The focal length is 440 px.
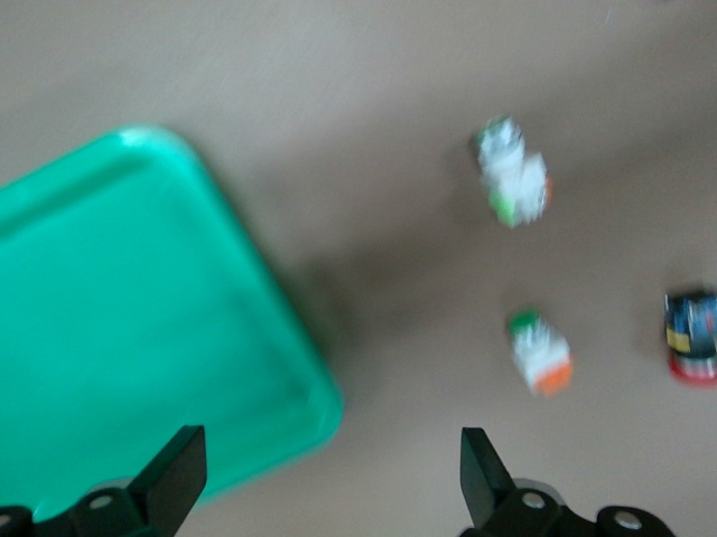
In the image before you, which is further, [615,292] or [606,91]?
[615,292]

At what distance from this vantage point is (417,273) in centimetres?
33.3

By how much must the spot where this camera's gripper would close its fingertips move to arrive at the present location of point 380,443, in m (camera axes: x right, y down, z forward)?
(0.027, 0.091, 0.225)

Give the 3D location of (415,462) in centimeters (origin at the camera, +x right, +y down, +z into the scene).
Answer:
(4.9, 17.6, 40.2)

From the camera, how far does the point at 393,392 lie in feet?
1.216

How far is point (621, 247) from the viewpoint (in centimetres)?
34.6

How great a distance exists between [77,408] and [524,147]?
393 mm

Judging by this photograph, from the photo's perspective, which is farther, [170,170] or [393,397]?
[393,397]

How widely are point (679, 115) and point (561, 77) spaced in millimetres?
98

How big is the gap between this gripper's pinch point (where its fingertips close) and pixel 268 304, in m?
0.155

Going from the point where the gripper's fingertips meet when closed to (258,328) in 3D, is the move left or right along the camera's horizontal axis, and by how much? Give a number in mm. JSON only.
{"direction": "left", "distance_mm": 69}

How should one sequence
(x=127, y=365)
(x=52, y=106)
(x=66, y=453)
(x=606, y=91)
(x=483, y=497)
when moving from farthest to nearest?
1. (x=66, y=453)
2. (x=127, y=365)
3. (x=606, y=91)
4. (x=52, y=106)
5. (x=483, y=497)

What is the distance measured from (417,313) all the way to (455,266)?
4.8cm

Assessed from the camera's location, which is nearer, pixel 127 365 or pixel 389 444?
pixel 127 365

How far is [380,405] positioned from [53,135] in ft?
1.009

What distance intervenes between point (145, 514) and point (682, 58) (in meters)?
0.392

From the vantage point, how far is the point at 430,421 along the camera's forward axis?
1.268 feet

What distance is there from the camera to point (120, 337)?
1.053 feet

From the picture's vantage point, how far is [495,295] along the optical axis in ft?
1.144

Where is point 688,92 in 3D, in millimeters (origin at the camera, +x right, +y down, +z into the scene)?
(231, -128, 305)

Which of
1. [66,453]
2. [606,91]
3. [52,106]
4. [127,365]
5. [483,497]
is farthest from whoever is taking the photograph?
[66,453]

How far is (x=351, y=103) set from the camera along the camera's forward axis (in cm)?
28.2

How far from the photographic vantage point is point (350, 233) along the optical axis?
1.030 ft

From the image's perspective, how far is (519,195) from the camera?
290 millimetres

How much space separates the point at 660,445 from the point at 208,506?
443 mm

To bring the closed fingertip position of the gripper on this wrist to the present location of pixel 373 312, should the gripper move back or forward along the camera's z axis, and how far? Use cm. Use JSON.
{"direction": "forward", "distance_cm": 17.6}

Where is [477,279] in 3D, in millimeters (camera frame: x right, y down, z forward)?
(91, 5, 341)
